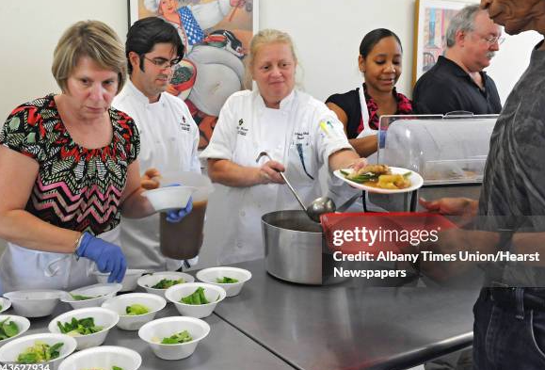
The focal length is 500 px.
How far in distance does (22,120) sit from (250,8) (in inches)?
66.2

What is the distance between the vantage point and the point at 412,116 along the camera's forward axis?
166 cm

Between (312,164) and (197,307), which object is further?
(312,164)

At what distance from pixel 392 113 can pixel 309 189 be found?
732 mm

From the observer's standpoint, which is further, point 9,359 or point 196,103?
point 196,103

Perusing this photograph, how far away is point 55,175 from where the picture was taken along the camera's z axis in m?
1.43

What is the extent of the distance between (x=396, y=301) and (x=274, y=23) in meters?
1.98

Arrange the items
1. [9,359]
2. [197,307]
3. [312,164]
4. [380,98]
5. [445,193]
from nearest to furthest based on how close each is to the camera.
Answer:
[9,359] < [197,307] < [445,193] < [312,164] < [380,98]

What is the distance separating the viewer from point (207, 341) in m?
1.12

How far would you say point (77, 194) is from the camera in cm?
147

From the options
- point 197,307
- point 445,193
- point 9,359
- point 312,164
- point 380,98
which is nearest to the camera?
point 9,359

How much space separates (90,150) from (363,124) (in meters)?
1.38

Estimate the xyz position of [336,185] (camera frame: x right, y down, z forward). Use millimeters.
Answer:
(273, 4, 2122)

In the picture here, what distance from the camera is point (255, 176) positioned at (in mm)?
1931

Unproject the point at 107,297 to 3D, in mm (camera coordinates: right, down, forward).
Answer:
(-418, 287, 1262)

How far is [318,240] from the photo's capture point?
1.33m

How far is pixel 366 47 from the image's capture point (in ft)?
8.21

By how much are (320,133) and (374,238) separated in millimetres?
1008

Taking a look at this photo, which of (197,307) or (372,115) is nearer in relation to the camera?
(197,307)

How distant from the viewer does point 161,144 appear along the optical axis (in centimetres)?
208

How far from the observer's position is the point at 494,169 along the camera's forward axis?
0.99m

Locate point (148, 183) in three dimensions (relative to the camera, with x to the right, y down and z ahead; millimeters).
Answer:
(-415, -6, 1659)

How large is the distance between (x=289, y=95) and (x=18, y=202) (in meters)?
1.19
